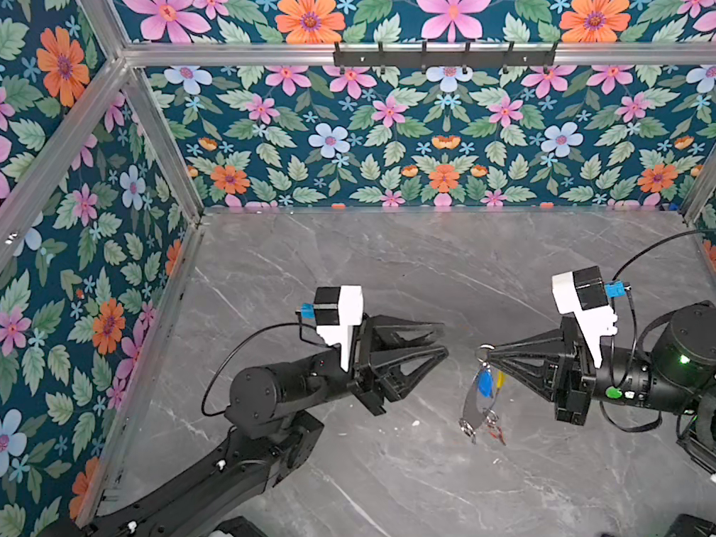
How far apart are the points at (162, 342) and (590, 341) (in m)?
0.869
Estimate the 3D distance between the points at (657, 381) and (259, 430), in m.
0.399
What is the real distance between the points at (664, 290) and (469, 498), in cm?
59.8
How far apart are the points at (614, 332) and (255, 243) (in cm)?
88.3
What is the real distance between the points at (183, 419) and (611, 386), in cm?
74.3
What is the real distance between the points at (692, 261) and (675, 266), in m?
0.049
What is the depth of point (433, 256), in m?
1.148
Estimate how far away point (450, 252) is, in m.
1.155
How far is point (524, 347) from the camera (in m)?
0.531
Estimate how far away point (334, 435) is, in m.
0.898
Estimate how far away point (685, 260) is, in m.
1.145
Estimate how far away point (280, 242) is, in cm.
117.7
